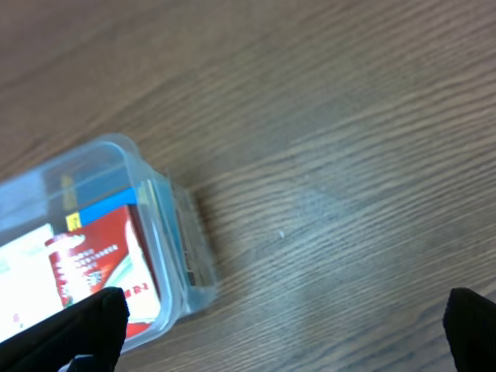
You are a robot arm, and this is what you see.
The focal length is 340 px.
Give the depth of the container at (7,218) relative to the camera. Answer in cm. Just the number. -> 25.9
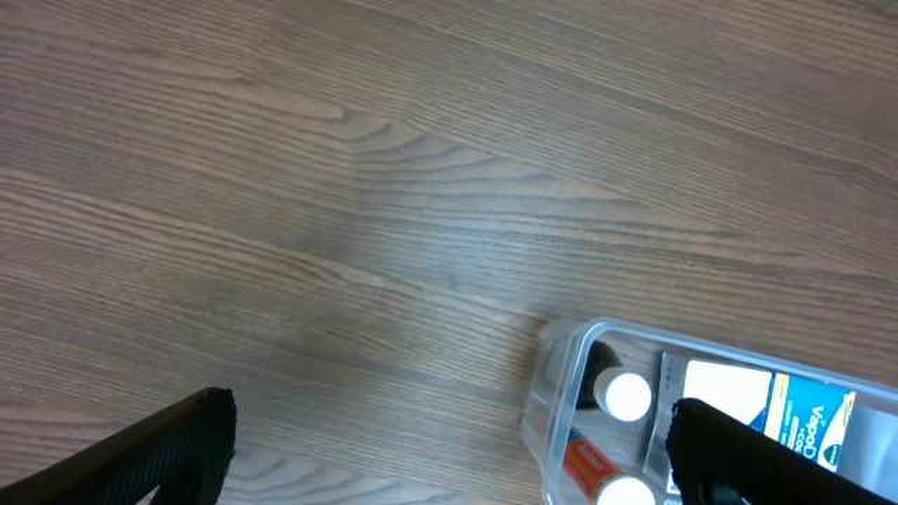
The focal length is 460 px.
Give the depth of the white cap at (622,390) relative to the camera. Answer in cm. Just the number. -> 27.8
